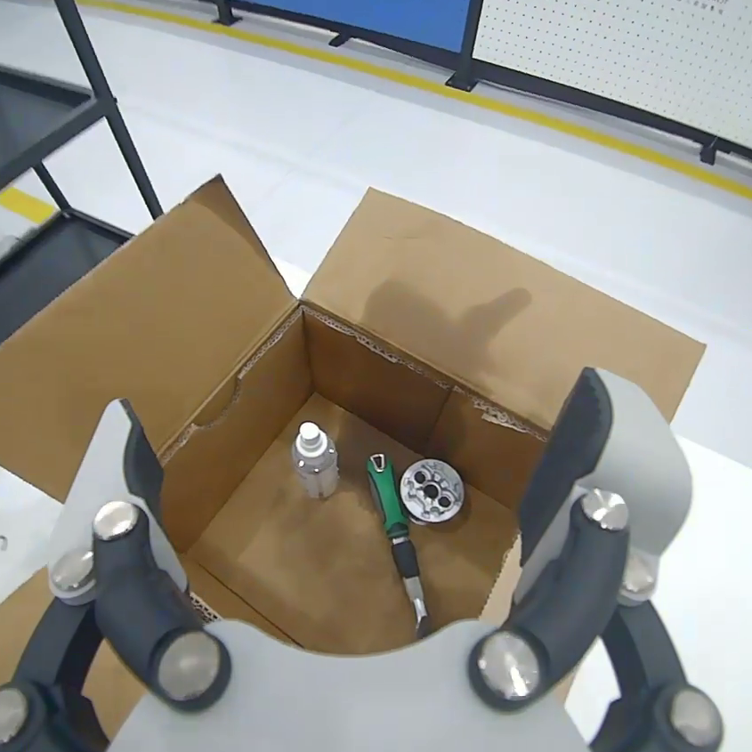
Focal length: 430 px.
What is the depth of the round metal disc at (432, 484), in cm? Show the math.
Real size ≈ 5.6 cm
Endpoints: (432, 458), (432, 523)
Size in pixels = 523 − 458 = 65 px
Depth = focal length × real size ÷ size in pixels = 430 × 5.6 ÷ 65 = 37.0 cm
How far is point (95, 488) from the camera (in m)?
0.09
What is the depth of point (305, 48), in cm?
225.4
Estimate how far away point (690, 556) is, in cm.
42.2
